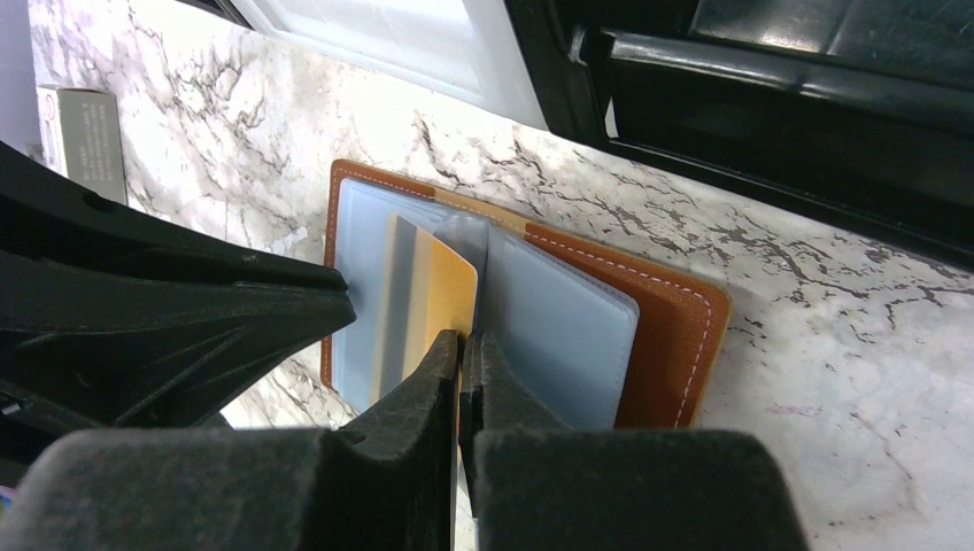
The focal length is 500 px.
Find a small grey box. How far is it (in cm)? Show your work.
Location: (86, 138)
Endpoints: (42, 148), (120, 140)
Apparent size = sqrt((120 - 42)^2 + (148 - 140)^2) = 78 px
Physical size ≈ 5.5 cm
Distance from the camera = focal length * physical size / apparent size = 500 * 5.5 / 78 = 35.3 cm
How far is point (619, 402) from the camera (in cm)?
12.3
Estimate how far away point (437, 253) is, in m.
0.157
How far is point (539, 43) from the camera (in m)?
0.081
